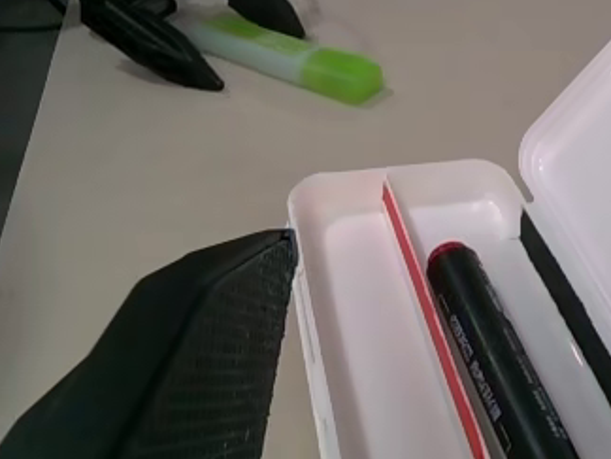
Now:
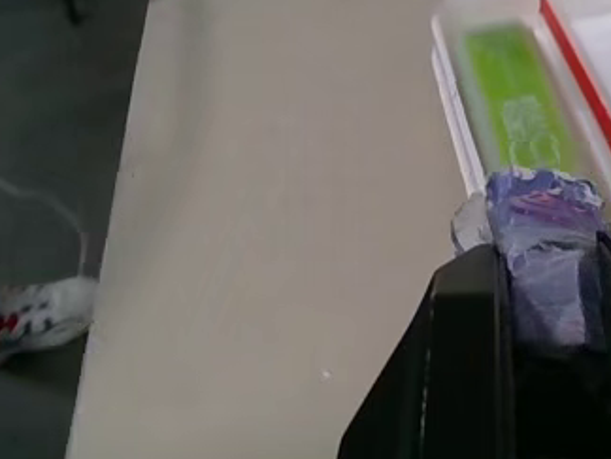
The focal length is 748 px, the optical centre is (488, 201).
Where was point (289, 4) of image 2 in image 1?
[161, 163]
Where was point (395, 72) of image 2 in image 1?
hidden
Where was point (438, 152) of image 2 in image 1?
hidden
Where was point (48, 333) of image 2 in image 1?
out of view
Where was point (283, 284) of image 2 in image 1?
hidden
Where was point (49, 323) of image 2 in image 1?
out of view
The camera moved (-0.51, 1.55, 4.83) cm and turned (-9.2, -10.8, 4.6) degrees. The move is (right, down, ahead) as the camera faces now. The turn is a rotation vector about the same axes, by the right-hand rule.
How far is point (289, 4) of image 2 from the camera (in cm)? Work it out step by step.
In image 1: (161, 163)
Lens distortion: small
Without the rotation = (161, 163) rotated by (9.2, 10.8, -4.6) degrees = (307, 66)
Disparity in y = 66 − 4 = 62 px
Pixels from centre = 66 − 201 = -135 px
Depth = (focal length × move down − pixels from centre × move ahead) ÷ disparity = (748 × 1.55 − (-135) × 4.83) ÷ 62 = (1159.4 − (-652.05)) ÷ 62 = 1811.45 ÷ 62 = 29.2 cm
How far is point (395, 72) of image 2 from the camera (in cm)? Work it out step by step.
In image 1: hidden, so can't triangulate
Depth ≈ 25.4 cm
